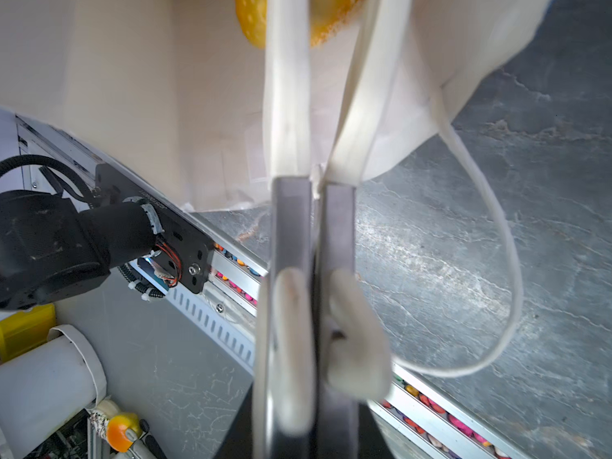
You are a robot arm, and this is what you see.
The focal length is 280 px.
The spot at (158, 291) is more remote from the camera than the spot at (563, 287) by 0.205 metres.
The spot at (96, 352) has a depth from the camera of 0.509 metres.
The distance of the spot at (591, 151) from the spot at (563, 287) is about 0.075 metres.
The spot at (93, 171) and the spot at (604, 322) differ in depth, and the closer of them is the spot at (604, 322).
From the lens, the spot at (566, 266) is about 0.165 metres away.
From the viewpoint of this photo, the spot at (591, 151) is 0.147 metres away.
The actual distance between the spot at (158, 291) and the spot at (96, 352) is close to 0.269 metres.
